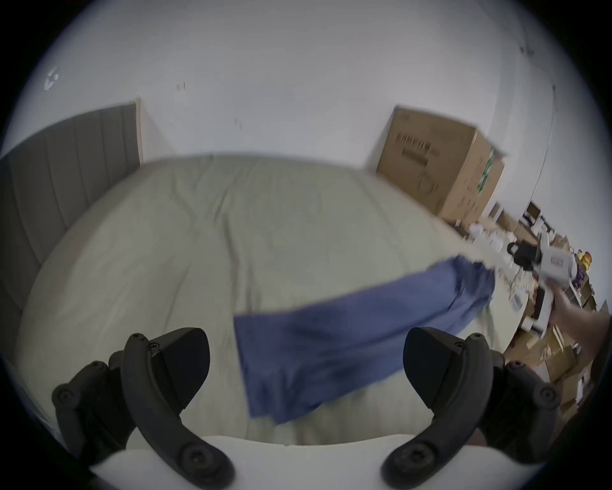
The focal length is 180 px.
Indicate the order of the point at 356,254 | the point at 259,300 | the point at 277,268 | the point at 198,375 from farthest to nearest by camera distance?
the point at 356,254 → the point at 277,268 → the point at 259,300 → the point at 198,375

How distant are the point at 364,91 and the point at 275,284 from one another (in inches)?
45.54

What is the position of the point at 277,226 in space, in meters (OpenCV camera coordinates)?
(-0.066, -0.043, 0.406)

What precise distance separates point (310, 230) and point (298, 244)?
0.064 m

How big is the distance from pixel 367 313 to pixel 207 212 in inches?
16.22

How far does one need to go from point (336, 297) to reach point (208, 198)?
0.422 m

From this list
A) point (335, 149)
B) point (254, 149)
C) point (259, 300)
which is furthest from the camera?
point (335, 149)

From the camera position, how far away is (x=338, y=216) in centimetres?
49.8

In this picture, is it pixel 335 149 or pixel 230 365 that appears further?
pixel 335 149

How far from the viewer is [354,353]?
0.214 m

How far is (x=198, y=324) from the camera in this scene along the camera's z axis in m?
0.205

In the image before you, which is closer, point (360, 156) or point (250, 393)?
point (250, 393)

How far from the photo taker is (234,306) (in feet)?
0.785

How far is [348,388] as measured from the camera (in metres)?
0.175

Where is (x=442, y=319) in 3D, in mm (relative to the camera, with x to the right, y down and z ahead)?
(265, 144, 268)

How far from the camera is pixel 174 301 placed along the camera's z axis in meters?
0.217

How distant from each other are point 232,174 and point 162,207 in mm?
311

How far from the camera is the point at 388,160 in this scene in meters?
1.028

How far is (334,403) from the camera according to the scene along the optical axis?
159 millimetres

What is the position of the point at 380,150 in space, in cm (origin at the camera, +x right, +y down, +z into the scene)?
(51.1, -65.5, 106.5)

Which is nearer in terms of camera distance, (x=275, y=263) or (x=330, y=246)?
(x=275, y=263)

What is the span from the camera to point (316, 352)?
208 mm

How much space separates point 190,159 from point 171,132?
22.5 centimetres
